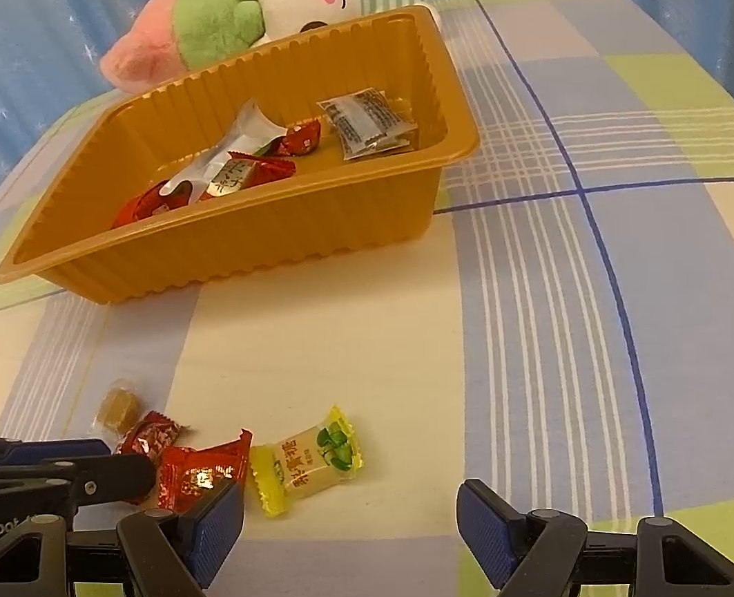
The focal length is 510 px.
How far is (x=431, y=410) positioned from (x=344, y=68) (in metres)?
0.270

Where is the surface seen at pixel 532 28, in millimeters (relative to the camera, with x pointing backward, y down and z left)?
(-424, -259, -155)

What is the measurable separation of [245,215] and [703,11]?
2.547ft

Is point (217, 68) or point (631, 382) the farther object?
point (217, 68)

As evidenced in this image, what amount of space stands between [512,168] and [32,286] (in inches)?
14.66

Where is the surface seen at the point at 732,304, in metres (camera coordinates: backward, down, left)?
(-0.195, -0.003, -0.168)

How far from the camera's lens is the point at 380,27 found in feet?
1.120

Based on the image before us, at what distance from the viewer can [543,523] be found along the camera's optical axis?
88 mm

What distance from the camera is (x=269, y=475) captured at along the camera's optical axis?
0.193m

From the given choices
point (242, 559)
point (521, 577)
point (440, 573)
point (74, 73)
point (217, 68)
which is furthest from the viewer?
point (74, 73)

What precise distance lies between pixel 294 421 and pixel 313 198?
0.098 m

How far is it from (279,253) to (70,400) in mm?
153

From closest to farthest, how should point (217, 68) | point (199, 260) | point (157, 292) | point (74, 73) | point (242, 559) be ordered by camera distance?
point (242, 559), point (199, 260), point (157, 292), point (217, 68), point (74, 73)

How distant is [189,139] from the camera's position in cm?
39.6

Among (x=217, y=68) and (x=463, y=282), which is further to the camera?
(x=217, y=68)

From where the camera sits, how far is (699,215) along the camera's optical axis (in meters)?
0.233

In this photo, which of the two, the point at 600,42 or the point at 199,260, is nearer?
the point at 199,260

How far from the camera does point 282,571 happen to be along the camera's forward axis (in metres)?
0.174

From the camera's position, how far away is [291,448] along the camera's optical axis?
0.196 metres

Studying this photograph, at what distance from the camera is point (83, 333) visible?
30.3 cm

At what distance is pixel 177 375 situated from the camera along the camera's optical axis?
0.839ft

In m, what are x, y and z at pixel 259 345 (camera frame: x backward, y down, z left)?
(-0.254, 0.023, 0.054)

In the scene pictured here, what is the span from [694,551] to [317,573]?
0.141 metres
